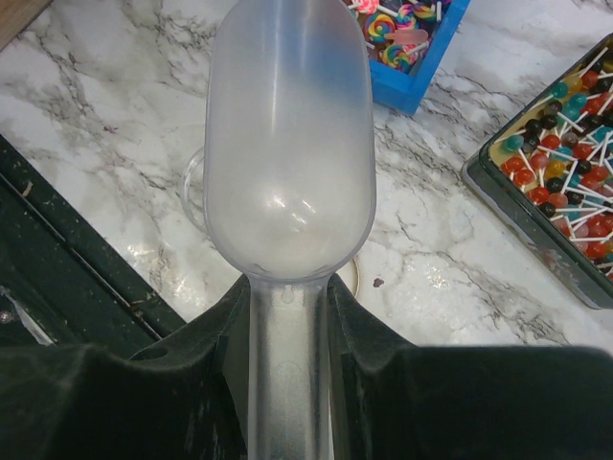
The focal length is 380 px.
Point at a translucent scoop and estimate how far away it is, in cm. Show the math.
Location: (288, 154)
Endpoints: (208, 229), (370, 229)
Size in pixels = 370 - 208 = 162 px
Physical size ≈ 5.3 cm
Depth = focal length * physical size / size in pixels = 380 * 5.3 / 162 = 12.4 cm
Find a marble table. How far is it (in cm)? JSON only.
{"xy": [116, 106], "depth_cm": 36.2}
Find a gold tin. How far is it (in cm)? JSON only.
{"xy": [527, 231], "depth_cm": 30.8}
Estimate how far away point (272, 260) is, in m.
0.117
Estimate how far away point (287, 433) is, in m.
0.116
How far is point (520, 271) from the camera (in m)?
0.325
